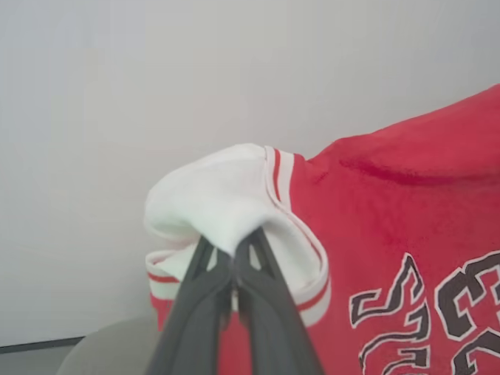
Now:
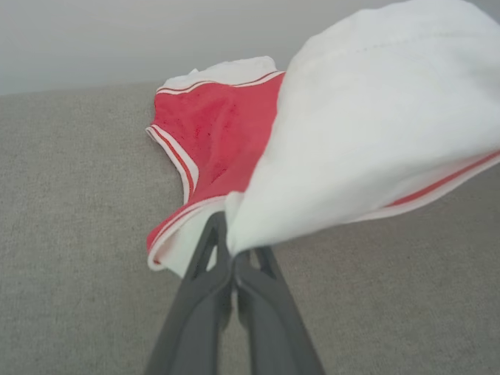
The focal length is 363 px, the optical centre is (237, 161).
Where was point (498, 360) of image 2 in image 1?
out of view
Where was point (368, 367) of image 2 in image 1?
out of view
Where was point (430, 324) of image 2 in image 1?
out of view
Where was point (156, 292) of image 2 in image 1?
out of view
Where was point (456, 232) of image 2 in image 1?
out of view
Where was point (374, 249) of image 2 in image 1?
out of view
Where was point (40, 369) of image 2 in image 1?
out of view
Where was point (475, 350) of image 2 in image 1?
out of view
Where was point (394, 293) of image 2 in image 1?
out of view
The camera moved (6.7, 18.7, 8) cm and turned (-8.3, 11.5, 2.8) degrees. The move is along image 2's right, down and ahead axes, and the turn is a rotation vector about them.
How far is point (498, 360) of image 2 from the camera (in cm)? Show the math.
Same point in image 1: out of view, so can't triangulate
Depth ≈ 22.1 cm
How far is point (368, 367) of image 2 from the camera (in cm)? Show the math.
Same point in image 1: out of view, so can't triangulate
Depth ≈ 21.7 cm
